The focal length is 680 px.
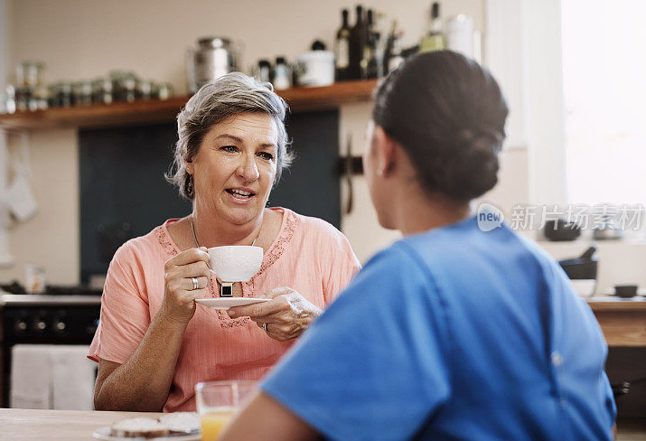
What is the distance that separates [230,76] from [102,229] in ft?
8.27

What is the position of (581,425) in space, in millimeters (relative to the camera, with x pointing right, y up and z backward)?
(288, -228, -759)

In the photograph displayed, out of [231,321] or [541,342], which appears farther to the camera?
[231,321]

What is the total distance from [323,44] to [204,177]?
2.09 metres

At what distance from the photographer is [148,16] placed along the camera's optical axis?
4053 millimetres

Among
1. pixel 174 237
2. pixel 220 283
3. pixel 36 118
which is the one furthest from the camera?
pixel 36 118

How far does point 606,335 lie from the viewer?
2.65 meters

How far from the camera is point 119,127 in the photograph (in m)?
4.03

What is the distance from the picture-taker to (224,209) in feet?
5.38

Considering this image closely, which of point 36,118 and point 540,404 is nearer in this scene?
point 540,404

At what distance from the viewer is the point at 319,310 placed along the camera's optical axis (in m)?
1.46

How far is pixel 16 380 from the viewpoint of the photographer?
328cm

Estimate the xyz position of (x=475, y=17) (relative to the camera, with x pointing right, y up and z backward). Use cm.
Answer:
(78, 104, -346)

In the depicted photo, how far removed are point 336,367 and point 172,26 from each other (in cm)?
369

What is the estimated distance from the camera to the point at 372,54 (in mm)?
3444

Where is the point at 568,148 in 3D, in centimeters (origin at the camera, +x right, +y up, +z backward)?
(124, 36, -342)

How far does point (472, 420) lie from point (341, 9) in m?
3.25

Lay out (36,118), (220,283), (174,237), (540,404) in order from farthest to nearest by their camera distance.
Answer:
1. (36,118)
2. (174,237)
3. (220,283)
4. (540,404)

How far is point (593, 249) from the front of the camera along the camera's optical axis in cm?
290

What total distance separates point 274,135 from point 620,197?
2.27 metres

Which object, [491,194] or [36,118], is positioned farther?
[36,118]

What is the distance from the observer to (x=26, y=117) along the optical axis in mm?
3958

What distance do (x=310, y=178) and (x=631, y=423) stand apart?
1.92 meters
